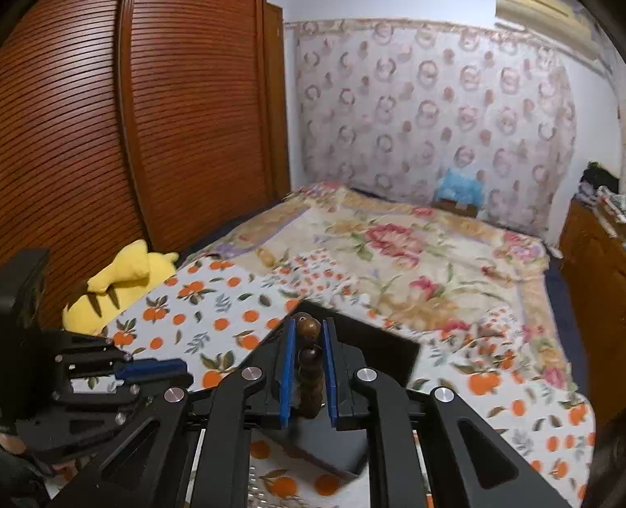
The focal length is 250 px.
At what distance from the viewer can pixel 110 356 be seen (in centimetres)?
13.4

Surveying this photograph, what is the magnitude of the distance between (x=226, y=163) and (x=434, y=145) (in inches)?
59.00

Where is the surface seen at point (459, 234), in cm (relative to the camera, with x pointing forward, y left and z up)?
(104.8, -69.7, 9.9)

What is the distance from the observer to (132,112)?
0.567 metres

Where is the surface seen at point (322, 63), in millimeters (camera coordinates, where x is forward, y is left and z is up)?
(1657, -85, 1601)

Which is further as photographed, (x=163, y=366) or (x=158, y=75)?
(x=158, y=75)

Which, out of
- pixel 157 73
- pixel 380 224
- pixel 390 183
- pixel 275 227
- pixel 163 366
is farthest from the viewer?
pixel 390 183

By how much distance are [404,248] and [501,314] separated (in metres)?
0.503

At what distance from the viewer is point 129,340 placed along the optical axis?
10.59 inches

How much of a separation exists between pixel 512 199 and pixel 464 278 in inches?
50.54

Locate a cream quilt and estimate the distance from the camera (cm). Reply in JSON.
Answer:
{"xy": [412, 258], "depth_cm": 90.1}

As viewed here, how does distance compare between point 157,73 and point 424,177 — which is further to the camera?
point 424,177

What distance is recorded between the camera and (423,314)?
643 millimetres

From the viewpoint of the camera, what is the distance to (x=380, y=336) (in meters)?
0.216

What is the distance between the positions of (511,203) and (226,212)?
1.968m

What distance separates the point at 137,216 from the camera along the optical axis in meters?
0.747

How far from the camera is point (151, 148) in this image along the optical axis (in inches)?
27.05

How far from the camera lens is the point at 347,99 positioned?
5.751ft
